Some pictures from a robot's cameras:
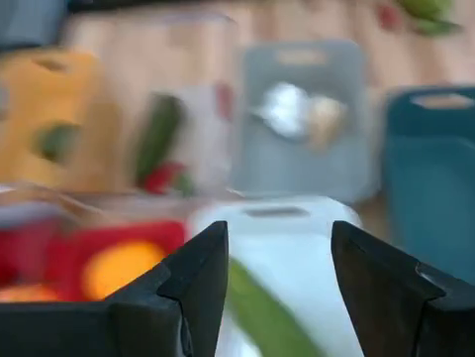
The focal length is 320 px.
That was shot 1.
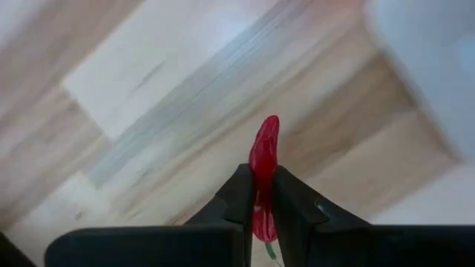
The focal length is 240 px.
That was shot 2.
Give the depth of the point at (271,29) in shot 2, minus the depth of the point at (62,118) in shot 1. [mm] -357mm
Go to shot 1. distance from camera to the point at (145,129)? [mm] 446mm
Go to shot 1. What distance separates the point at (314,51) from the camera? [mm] 369mm
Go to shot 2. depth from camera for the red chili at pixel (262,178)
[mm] 102mm
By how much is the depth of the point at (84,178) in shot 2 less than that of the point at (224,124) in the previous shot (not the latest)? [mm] 288mm
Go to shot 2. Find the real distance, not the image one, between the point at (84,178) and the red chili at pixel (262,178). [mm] 114mm
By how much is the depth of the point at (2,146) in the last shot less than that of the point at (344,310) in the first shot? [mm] 159mm
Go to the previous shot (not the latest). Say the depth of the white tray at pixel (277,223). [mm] 312mm
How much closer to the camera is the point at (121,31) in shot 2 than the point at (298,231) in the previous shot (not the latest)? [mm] 199mm
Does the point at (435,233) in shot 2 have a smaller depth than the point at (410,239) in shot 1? yes
